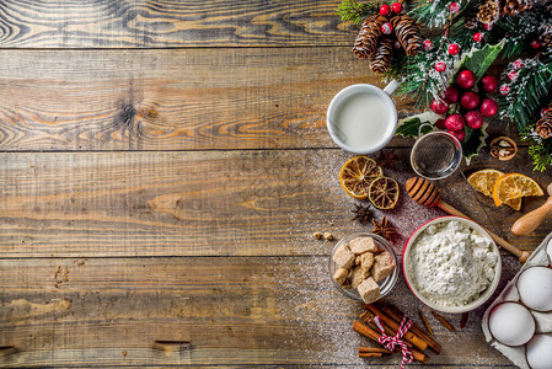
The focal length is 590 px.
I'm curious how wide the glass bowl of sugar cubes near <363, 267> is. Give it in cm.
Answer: approx. 7.2 cm
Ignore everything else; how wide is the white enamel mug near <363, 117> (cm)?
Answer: approx. 7.4 cm
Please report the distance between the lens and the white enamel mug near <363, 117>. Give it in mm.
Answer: approx. 614 mm
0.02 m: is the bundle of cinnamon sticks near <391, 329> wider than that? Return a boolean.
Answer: true
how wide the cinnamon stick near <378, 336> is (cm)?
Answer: approx. 0.9 cm
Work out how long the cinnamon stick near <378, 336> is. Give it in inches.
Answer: approx. 3.5 in
